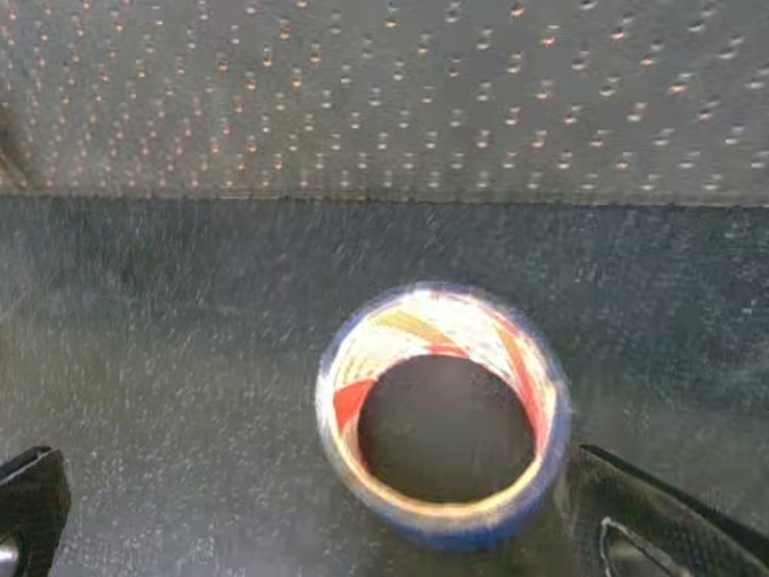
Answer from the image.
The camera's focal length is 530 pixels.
| the tape roll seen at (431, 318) sideways correction | right: 4.8 centimeters |
| TCP to the tape roll along tool axis | 11.9 centimeters |
